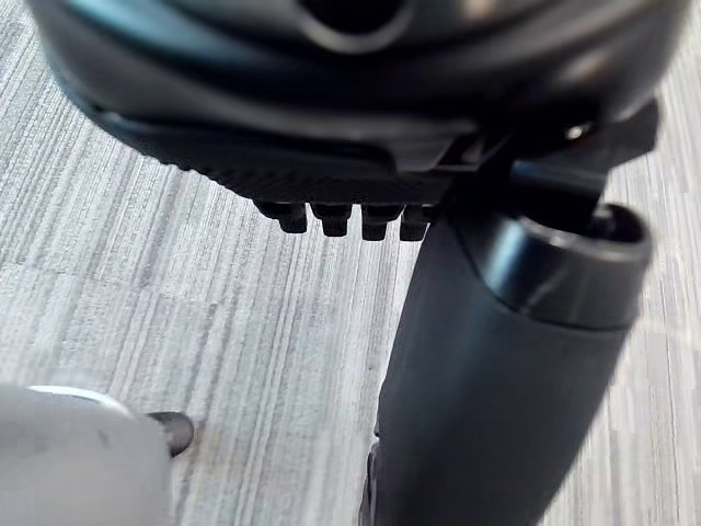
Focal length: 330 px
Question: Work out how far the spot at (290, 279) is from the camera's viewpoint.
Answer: About 56.1 cm.

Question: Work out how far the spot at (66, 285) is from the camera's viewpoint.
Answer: About 45.3 cm.

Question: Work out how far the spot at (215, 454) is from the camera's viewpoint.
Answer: About 47.3 cm.

